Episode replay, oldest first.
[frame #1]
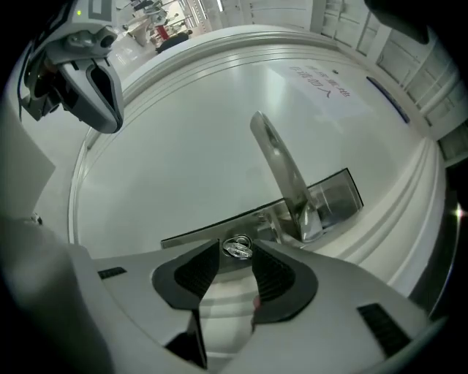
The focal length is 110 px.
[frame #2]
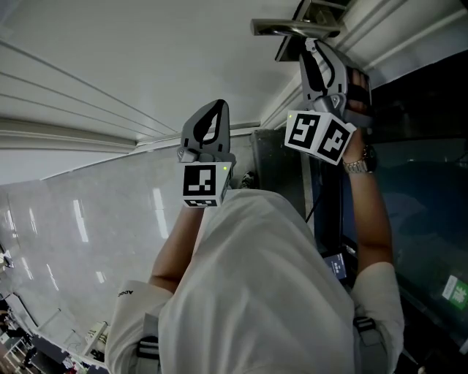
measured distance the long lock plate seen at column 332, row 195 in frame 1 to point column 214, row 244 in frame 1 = 16.8cm
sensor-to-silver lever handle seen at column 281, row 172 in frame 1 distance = 8.9cm
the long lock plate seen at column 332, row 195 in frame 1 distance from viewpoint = 12.8cm
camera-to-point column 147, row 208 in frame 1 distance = 18.0cm
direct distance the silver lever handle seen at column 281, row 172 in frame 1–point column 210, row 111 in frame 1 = 21.6cm
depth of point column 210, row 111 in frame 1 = 21.1cm
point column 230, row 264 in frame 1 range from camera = 12.7cm
